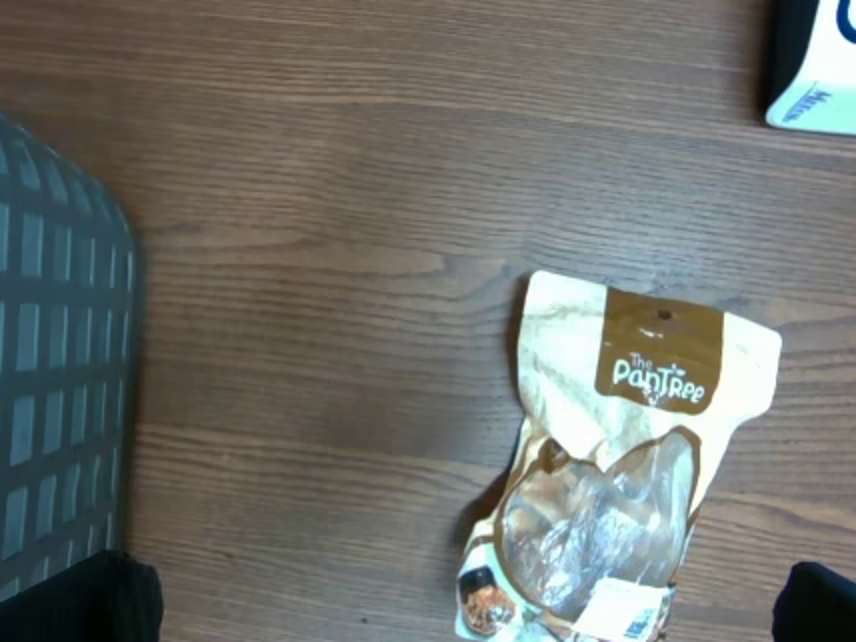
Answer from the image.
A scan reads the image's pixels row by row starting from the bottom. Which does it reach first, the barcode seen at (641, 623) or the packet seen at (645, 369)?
the barcode

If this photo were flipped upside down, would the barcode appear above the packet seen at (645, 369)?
yes

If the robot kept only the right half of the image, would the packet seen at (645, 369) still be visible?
yes

